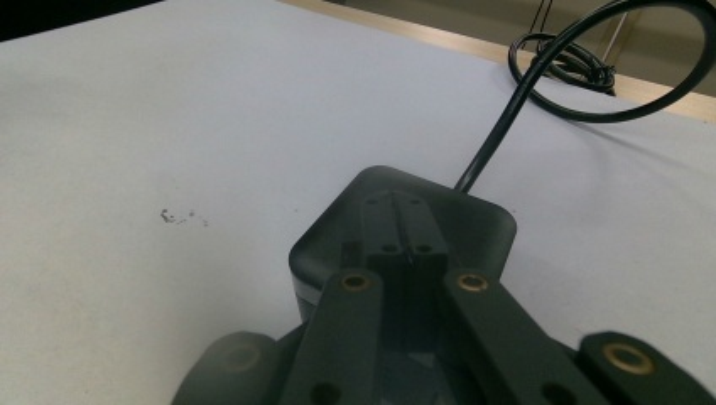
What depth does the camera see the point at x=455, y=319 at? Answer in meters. Approx. 0.065 meters
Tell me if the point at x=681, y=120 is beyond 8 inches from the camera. Yes
